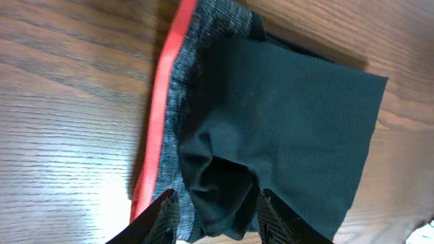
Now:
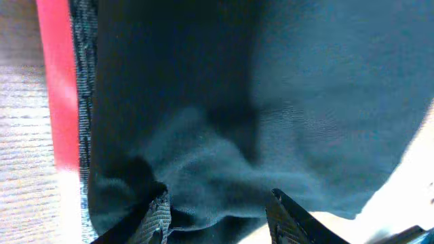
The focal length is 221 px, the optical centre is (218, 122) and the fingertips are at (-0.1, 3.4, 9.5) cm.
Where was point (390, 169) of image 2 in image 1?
[344, 210]
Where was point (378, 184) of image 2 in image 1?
[338, 222]
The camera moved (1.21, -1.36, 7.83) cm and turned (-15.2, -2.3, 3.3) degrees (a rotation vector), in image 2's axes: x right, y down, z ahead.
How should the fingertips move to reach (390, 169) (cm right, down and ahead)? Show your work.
Match in image 1: (344, 210)
Lens distortion: small
With the camera's turn undone = (344, 210) rotated by (15.2, 2.3, -3.3) degrees = (351, 141)
Parallax in x = 351 - 390 = -39 px
Pixels from centre = 351 - 218 = 133 px
Depth = (focal length * move right - pixels from centre * move ahead) / parallax = (221 * 1.21 - 133 * 7.83) / (-39) = (267.41 - 1041.39) / (-39) = -773.98 / (-39) = 19.8 cm
Right of the camera: about 15.6 cm
Down from the camera: about 4.3 cm
Offset = (right, down, depth) - fingertips = (15.6, 4.3, 19.8) - (-0.1, 3.4, 9.5) = (15.7, 0.9, 10.3) cm
If I closed now, would that point be between the fingertips? no
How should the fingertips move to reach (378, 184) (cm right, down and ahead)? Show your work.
Match in image 1: (338, 222)
Lens distortion: small
With the camera's turn undone = (338, 222) rotated by (15.2, 2.3, -3.3) degrees = (344, 152)
Parallax in x = 344 - 378 = -34 px
Pixels from centre = 344 - 218 = 126 px
Depth = (focal length * move right - pixels from centre * move ahead) / parallax = (221 * 1.21 - 126 * 7.83) / (-34) = (267.41 - 986.58) / (-34) = -719.17 / (-34) = 21.2 cm
Right of the camera: about 15.6 cm
Down from the camera: about 6.1 cm
Offset = (right, down, depth) - fingertips = (15.6, 6.1, 21.2) - (-0.1, 3.4, 9.5) = (15.7, 2.7, 11.7) cm
If I closed now, would that point be between the fingertips? no
